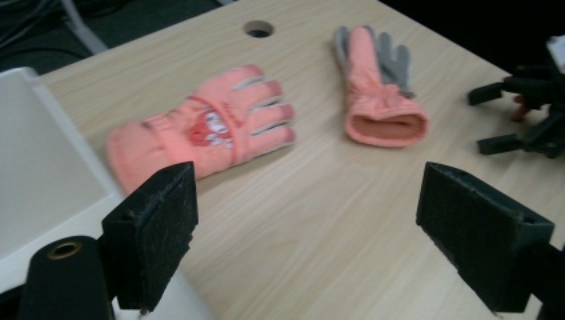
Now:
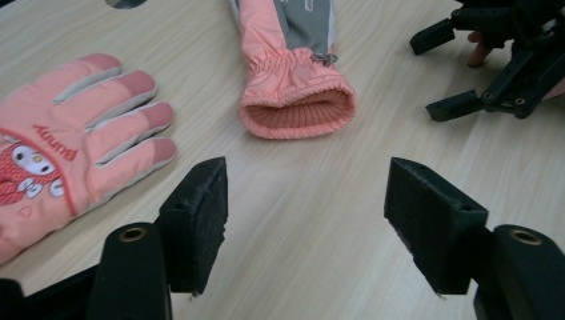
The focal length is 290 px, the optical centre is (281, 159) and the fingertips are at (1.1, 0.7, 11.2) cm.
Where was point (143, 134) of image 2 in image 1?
[278, 121]
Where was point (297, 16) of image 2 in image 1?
[388, 63]
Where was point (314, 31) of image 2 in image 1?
[399, 75]
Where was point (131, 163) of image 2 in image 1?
[271, 138]
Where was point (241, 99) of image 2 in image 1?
[350, 111]
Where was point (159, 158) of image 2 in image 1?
[287, 139]
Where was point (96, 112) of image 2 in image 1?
[253, 101]
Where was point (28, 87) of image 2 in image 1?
[217, 77]
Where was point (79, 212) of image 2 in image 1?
[235, 162]
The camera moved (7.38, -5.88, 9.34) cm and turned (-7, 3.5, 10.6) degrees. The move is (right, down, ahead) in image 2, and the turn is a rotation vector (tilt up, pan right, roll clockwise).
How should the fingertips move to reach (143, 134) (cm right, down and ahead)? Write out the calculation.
Same point in image 1: (278, 121)
Lens distortion: small
With the camera's turn undone = (278, 121) rotated by (7, -3.5, -10.6) degrees = (250, 87)
Disparity in x = 250 - 143 = 107 px
Pixels from centre = 250 - 281 = -31 px
Depth = (focal length * move right - pixels from centre * move ahead) / disparity = (290 * 7.38 - (-31) * 9.34) / 107 = (2140.2 - (-289.54)) / 107 = 2429.74 / 107 = 22.7 cm
Right of the camera = (x - centre x) * depth / focal length = (143 - 281) * 22.7 / 290 = -10.8 cm
Down from the camera = (y - centre y) * depth / focal length = (134 - 159) * 22.7 / 290 = -2.0 cm
From the fingertips = (right, down, depth) - fingertips = (-10.8, -2.0, 22.7) - (1.1, 0.7, 11.2) = (-11.9, -2.7, 11.5) cm
Between the fingers? no
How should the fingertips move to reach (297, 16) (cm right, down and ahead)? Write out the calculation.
Same point in image 1: (388, 63)
Lens distortion: small
With the camera's turn undone = (388, 63) rotated by (7, -3.5, -10.6) degrees = (350, 7)
Disparity in x = 350 - 297 = 53 px
Pixels from centre = 350 - 281 = 69 px
Depth = (focal length * move right - pixels from centre * move ahead) / disparity = (290 * 7.38 - 69 * 9.34) / 53 = (2140.2 - 644.46) / 53 = 1495.74 / 53 = 28.2 cm
Right of the camera = (x - centre x) * depth / focal length = (297 - 281) * 28.2 / 290 = 1.6 cm
Down from the camera = (y - centre y) * depth / focal length = (16 - 159) * 28.2 / 290 = -13.9 cm
From the fingertips = (right, down, depth) - fingertips = (1.6, -13.9, 28.2) - (1.1, 0.7, 11.2) = (0.5, -14.6, 17.0) cm
Between the fingers? no
